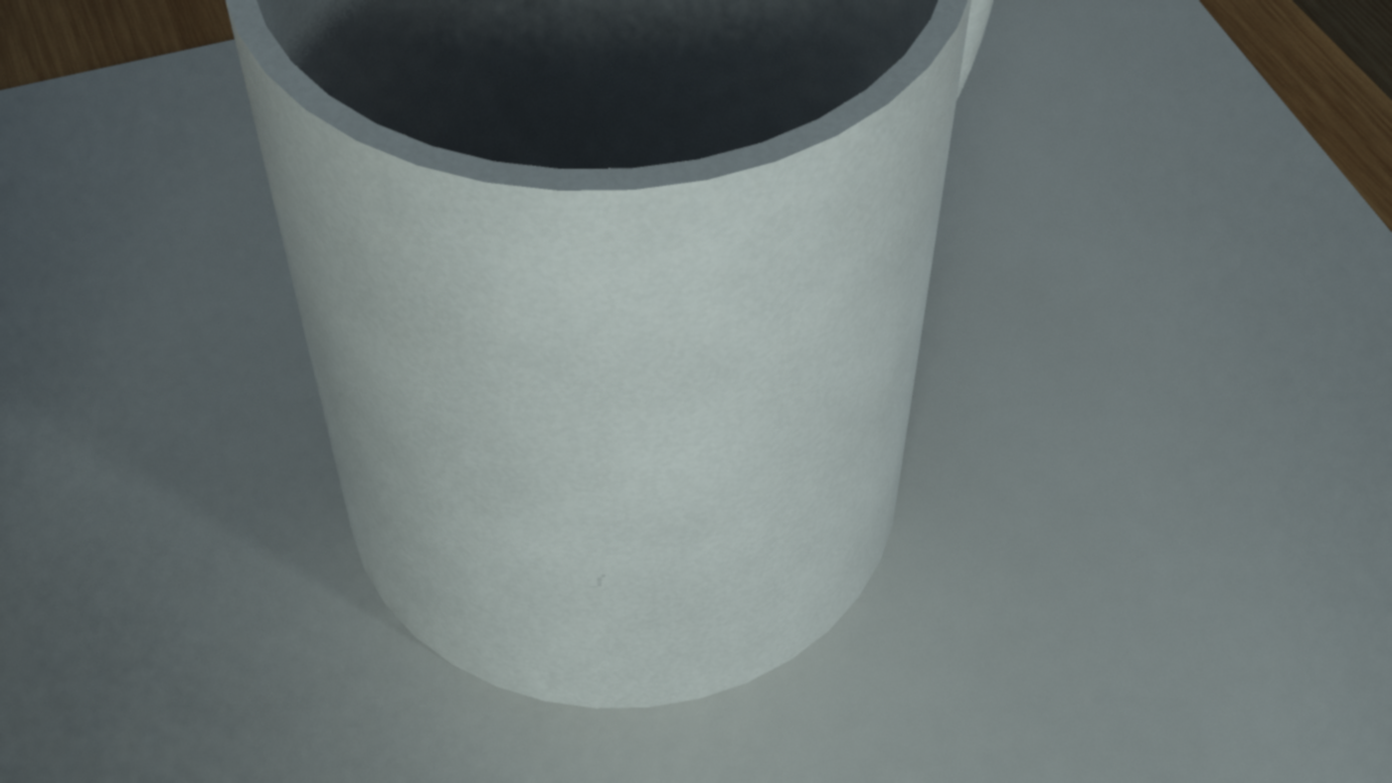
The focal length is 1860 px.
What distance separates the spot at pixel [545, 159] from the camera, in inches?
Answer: approximately 11.1 in
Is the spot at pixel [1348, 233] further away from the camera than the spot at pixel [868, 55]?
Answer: yes
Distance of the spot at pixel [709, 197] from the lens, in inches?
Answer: approximately 7.2 in
